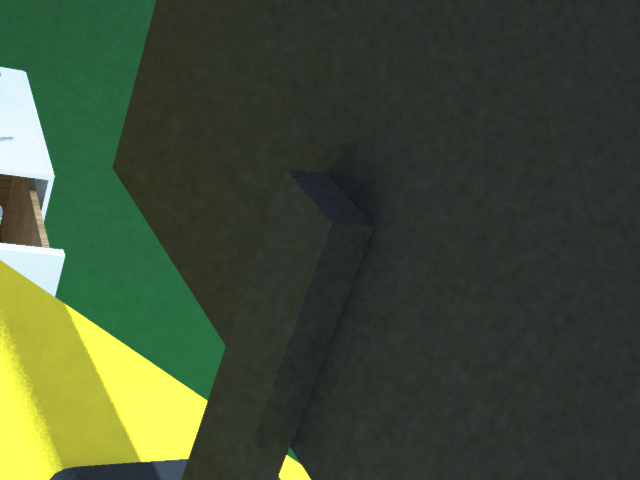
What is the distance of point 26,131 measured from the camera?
142.4 cm

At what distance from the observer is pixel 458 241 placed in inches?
20.42

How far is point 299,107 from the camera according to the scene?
64.1cm

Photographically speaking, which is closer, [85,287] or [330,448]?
[330,448]

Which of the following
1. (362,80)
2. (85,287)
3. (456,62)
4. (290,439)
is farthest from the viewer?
(85,287)

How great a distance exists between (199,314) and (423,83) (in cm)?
229.8

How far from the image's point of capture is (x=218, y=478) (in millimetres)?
650

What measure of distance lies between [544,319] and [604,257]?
4.1 centimetres

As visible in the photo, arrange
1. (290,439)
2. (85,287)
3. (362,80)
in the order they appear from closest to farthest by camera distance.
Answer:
(362,80) → (290,439) → (85,287)

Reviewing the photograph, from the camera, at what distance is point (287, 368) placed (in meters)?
0.600

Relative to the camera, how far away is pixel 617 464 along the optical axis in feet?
1.423

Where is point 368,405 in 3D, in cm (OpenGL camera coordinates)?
(2.4, -8.3, -57.4)

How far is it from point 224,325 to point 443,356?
0.216 m

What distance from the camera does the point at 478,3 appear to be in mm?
513

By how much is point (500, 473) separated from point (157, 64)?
1.421 feet

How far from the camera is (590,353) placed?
1.469 feet

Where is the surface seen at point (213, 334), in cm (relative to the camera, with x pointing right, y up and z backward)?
(-25.4, -22.6, -274.4)

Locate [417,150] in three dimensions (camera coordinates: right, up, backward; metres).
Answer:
(0.046, 0.043, -0.547)

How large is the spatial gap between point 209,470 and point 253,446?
0.172ft

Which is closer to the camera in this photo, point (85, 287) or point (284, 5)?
point (284, 5)

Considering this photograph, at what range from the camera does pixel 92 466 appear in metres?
0.764

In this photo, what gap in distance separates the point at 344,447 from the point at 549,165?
0.654ft
